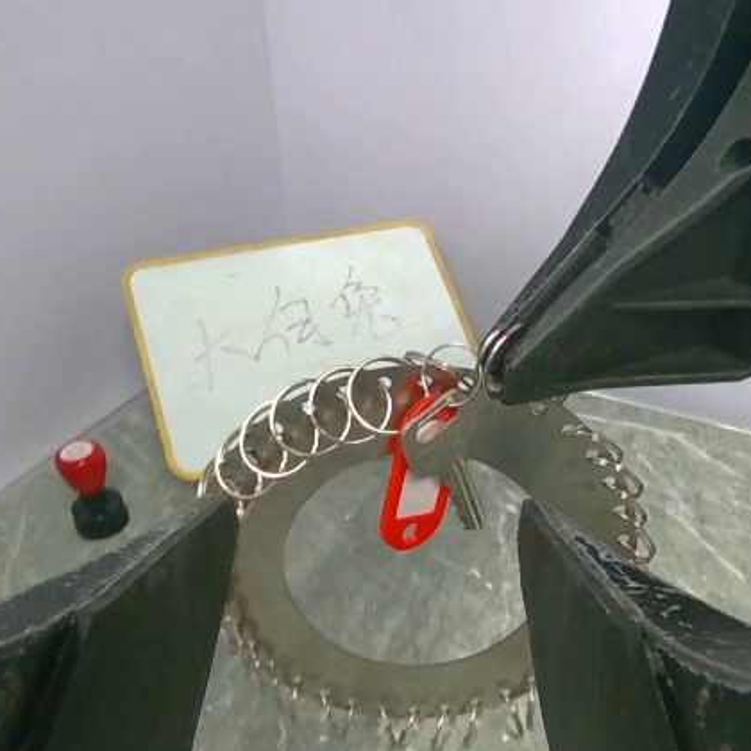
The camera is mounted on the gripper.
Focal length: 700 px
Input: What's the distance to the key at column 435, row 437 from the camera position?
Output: The camera is 0.19 m from the key at column 435, row 437.
